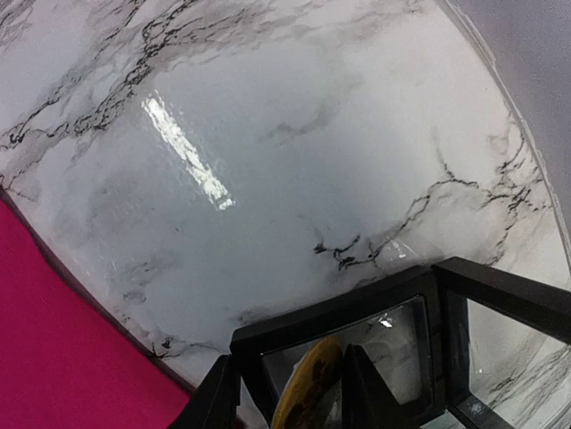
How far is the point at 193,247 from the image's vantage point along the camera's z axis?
0.10 metres

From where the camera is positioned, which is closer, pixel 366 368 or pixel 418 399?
pixel 366 368

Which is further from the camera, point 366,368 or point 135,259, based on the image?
point 135,259

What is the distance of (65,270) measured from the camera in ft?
0.32

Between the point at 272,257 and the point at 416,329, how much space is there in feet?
0.20

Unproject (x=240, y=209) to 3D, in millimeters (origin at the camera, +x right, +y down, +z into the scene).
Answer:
(-12, -1, 95)

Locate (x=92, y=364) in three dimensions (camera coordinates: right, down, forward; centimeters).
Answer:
(-7.4, 6.0, 9.7)

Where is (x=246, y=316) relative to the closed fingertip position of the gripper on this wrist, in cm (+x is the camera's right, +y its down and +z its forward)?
(-1.2, -1.7, 0.6)

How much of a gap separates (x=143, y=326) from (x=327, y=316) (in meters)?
0.07

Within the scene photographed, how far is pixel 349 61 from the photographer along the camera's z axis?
90 millimetres

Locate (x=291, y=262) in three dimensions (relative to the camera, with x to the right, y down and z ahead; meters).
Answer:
(0.004, 0.016, 0.097)

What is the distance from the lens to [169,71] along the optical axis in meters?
0.09

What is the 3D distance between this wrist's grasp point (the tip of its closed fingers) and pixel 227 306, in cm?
2.8

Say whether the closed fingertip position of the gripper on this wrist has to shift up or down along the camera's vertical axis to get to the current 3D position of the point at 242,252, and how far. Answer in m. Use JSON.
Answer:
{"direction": "up", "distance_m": 0.039}

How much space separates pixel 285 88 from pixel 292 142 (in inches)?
0.68

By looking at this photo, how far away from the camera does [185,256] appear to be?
9.6 centimetres

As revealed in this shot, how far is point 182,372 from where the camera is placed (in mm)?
102

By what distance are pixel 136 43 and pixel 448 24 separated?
0.11 metres

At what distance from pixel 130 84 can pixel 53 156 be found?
40 mm

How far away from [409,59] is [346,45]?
2.3cm

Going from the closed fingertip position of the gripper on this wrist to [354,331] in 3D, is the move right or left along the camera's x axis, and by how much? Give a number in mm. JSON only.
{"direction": "right", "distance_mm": 26}

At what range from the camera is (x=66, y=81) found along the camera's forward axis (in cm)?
8.8

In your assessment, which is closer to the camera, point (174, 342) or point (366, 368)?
point (366, 368)

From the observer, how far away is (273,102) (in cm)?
9.1

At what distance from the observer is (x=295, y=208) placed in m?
0.10
